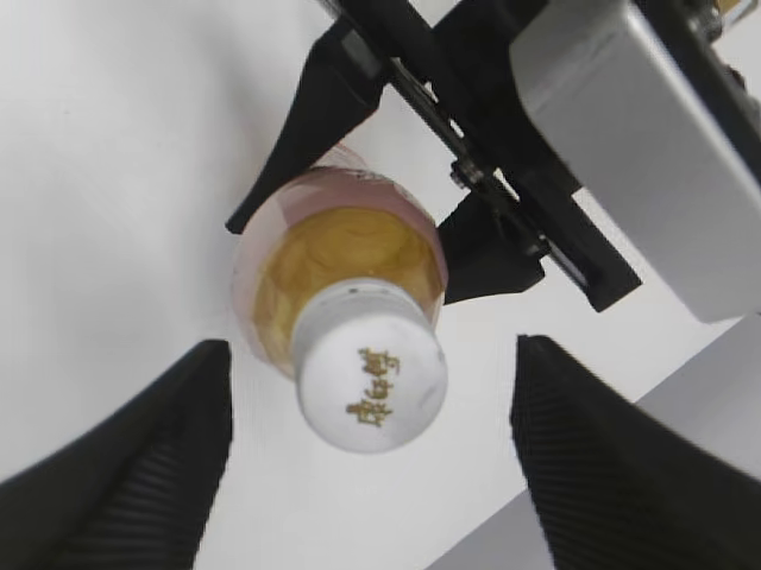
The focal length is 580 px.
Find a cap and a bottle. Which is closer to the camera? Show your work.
Cap: pixel (365, 350), depth ≈ 11.5 cm
Bottle: pixel (339, 282), depth ≈ 13.7 cm
Depths: 11.5 < 13.7
Closer: cap
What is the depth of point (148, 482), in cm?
8.0
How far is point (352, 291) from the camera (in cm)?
12.6
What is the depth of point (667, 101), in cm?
10.9
